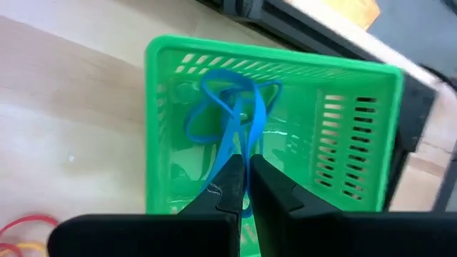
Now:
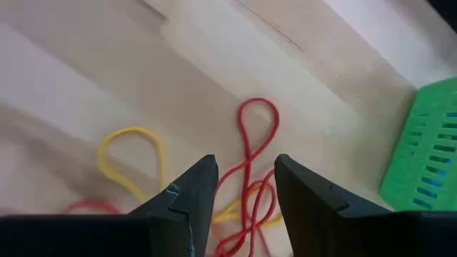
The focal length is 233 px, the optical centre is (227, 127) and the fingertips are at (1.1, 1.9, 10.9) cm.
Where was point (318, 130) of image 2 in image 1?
[56, 162]
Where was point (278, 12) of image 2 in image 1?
out of view
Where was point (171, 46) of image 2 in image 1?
out of view
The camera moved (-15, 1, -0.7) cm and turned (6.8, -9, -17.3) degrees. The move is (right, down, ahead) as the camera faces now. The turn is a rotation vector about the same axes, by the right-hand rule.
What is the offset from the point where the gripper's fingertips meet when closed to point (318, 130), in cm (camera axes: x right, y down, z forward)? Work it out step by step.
Match in image 1: (56, 162)
Lens distortion: small
Without the rotation = (56, 162) rotated by (-6.8, 9, 17.3) degrees = (99, 142)
Parallax in x = 99 − 318 = -219 px
Pixels from centre = 99 − 227 = -128 px
Depth = (focal length × move right − pixels from centre × move ahead) ÷ parallax = (233 × (-15) − (-128) × (-0.7)) ÷ (-219) = (-3495 − 89.6) ÷ (-219) = -3584.6 ÷ (-219) = 16.4 cm
Right of the camera = (x − centre x) × depth ÷ focal length = (318 − 227) × 16.4 ÷ 233 = 6.4 cm
Down from the camera = (y − centre y) × depth ÷ focal length = (130 − 127) × 16.4 ÷ 233 = 0.2 cm
Offset = (right, down, depth) − fingertips = (6.4, 0.2, 16.4) − (1.1, 1.9, 10.9) = (5.3, -1.7, 5.5) cm
Would closing now pinch that exact spot? no
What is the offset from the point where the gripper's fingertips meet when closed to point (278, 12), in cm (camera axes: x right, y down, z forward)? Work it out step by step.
Match in image 1: out of view, so can't triangulate
Depth ≈ 15.1 cm
Right of the camera = (x − centre x) × depth ÷ focal length = (278 − 227) × 15.1 ÷ 233 = 3.3 cm
Down from the camera = (y − centre y) × depth ÷ focal length = (12 − 127) × 15.1 ÷ 233 = -7.5 cm
Offset = (right, down, depth) − fingertips = (3.3, -7.5, 15.1) − (1.1, 1.9, 10.9) = (2.2, -9.4, 4.2) cm
Would closing now pinch that exact spot? no
